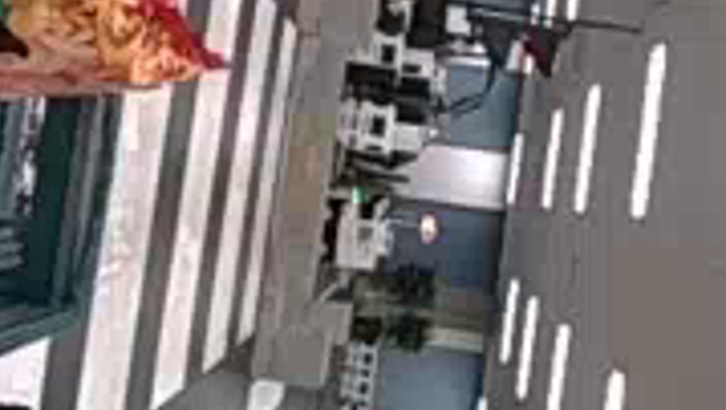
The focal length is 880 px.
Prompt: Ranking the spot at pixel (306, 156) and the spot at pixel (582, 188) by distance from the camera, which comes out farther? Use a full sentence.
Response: As for the spot at pixel (306, 156) and the spot at pixel (582, 188), the farther away is the spot at pixel (582, 188).

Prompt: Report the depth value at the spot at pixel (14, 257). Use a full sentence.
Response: The distance from the camera to the spot at pixel (14, 257) is 0.56 meters.

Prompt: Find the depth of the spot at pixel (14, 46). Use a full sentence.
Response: The spot at pixel (14, 46) is at a depth of 0.36 meters.

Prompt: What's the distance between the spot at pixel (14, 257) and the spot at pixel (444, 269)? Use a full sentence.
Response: Taking depth into account, the spot at pixel (14, 257) and the spot at pixel (444, 269) are 15.45 meters apart.

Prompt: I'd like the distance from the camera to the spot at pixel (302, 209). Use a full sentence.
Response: The distance between the lens and the spot at pixel (302, 209) is 7.16 meters.

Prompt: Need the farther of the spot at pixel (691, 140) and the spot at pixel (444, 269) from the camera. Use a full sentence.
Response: Of the two, the spot at pixel (691, 140) and the spot at pixel (444, 269), the farther is the spot at pixel (444, 269).

